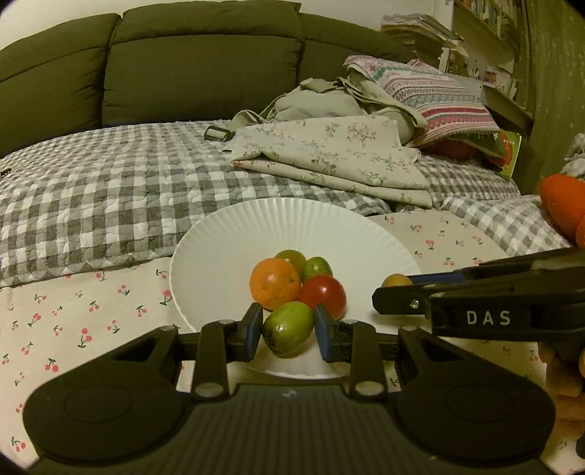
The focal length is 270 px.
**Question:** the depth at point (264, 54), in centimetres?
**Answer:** 62.7 centimetres

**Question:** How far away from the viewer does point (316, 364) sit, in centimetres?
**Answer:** 15.1 centimetres

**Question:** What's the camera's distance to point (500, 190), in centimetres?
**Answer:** 51.3 centimetres

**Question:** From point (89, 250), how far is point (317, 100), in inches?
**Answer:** 21.3 inches

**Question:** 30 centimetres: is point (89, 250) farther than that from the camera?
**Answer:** no

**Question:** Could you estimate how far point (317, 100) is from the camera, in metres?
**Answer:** 0.553 metres

